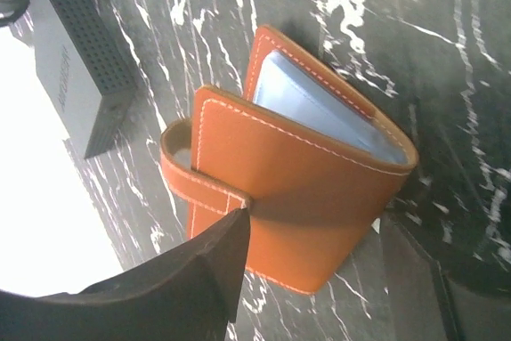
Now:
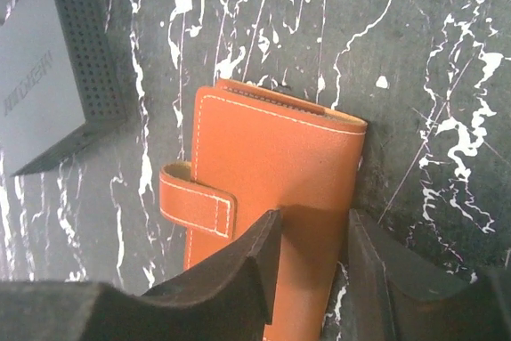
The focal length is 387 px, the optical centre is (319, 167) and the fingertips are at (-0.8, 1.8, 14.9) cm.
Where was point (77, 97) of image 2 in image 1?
[90, 78]
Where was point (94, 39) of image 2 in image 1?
[91, 24]
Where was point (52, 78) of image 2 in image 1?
[73, 68]
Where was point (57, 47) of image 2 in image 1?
[66, 40]
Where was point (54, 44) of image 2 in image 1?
[64, 38]
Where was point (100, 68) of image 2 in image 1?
[102, 48]
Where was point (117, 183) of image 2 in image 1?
[150, 144]
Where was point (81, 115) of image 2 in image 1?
[98, 92]
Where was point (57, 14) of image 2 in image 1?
[55, 11]
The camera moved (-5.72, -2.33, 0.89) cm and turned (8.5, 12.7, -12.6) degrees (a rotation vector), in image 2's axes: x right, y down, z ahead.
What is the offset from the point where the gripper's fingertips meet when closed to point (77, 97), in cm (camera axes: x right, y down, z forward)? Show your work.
Match in image 1: (90, 78)
Lens distortion: small
Without the rotation = (90, 78) rotated by (-8.5, -12.7, 12.6) degrees = (-9, 63)
Disparity in x = -9 - 77 = -86 px
Pixels from centre = -9 - 319 = -328 px
Depth = (focal length · move right - pixels from centre · move ahead) / disparity = (387 · (-5.72) - (-328) · 0.89) / (-86) = (-2213.64 - (-291.92)) / (-86) = -1921.72 / (-86) = 22.3 cm
Right of the camera ≈ -14.1 cm
Down from the camera ≈ -4.1 cm
From the fingertips = (right, down, depth) - fingertips = (-14.1, -4.1, 22.3) - (-0.8, 1.8, 14.9) = (-13.3, -5.9, 7.4) cm
If I closed now, would that point be between the fingertips? no
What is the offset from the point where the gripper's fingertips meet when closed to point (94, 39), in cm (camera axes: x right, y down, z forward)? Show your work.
Match in image 1: (91, 24)
Lens distortion: small
Without the rotation = (91, 24) rotated by (-8.5, -12.7, 12.6) degrees = (12, 9)
Disparity in x = 12 - 94 = -82 px
Pixels from centre = 12 - 319 = -307 px
Depth = (focal length · move right - pixels from centre · move ahead) / disparity = (387 · (-5.72) - (-307) · 0.89) / (-82) = (-2213.64 - (-273.23)) / (-82) = -1940.41 / (-82) = 23.7 cm
Right of the camera = (x - centre x) · depth / focal length = (94 - 319) · 23.7 / 387 = -13.8 cm
Down from the camera = (y - centre y) · depth / focal length = (39 - 167) · 23.7 / 387 = -7.8 cm
From the fingertips = (right, down, depth) - fingertips = (-13.8, -7.8, 23.7) - (-0.8, 1.8, 14.9) = (-13.0, -9.6, 8.8) cm
If I closed now, would that point be between the fingertips? no
